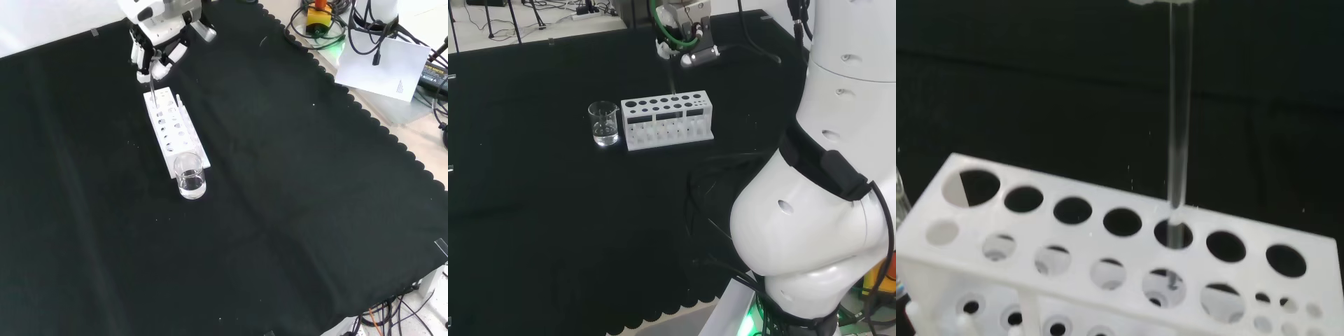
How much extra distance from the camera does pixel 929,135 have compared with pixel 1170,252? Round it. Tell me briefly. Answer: Around 0.17m, I think.
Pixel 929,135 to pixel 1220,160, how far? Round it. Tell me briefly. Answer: Somewhere around 0.26m.
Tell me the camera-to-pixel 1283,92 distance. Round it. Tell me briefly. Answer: Looks like 0.48m.
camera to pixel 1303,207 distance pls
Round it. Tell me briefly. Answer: Depth: 0.37m.
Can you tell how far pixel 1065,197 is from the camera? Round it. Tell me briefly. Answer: Depth: 0.24m.
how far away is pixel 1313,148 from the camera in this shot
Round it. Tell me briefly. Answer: Around 0.42m.
